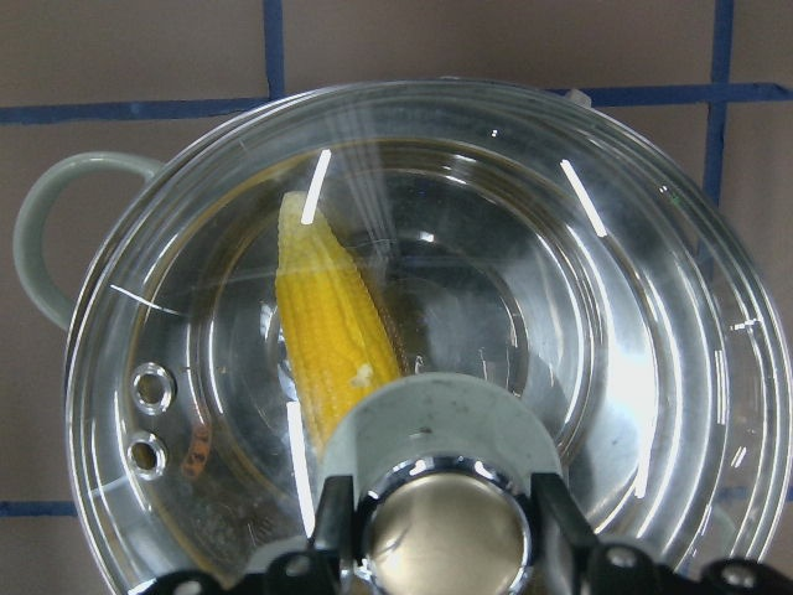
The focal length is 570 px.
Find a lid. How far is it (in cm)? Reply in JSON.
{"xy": [493, 234], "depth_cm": 26.4}
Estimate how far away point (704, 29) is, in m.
0.30
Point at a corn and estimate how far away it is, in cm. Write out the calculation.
Pixel: (342, 358)
Opposite edges: (281, 327), (374, 305)
Size in pixels = sqrt((374 - 281)^2 + (327 - 305)^2) = 96 px
Actual size: about 4.2 cm
Distance from the camera = focal length * actual size / size in pixels = 570 * 4.2 / 96 = 24.9 cm
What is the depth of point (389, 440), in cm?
15.3
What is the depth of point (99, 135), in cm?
31.7
